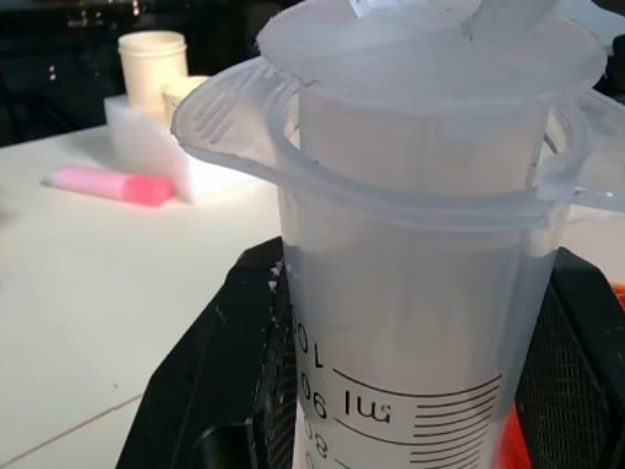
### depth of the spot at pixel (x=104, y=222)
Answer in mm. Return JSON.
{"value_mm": 457}

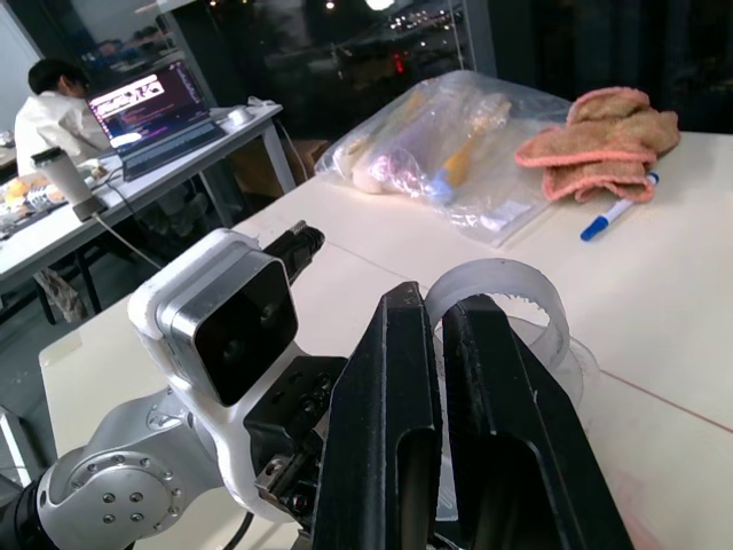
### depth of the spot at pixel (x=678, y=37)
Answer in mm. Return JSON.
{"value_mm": 904}

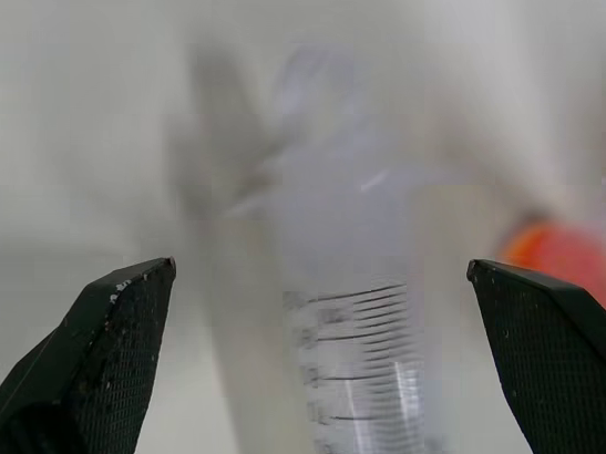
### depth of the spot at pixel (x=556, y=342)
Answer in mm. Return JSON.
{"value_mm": 72}

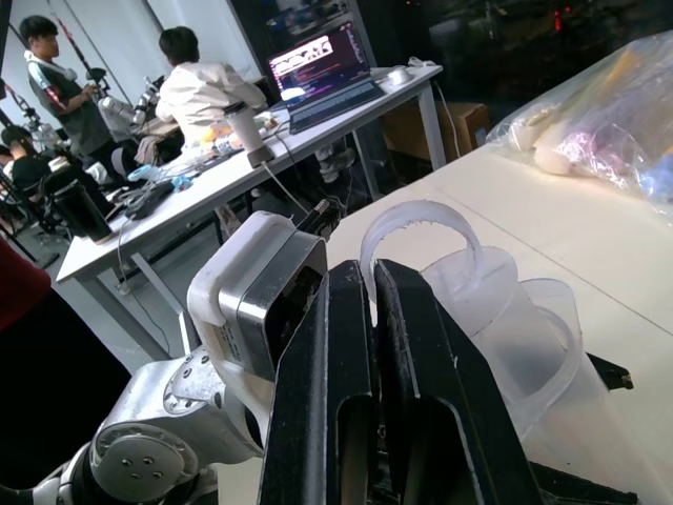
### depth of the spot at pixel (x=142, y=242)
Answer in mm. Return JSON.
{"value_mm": 1194}

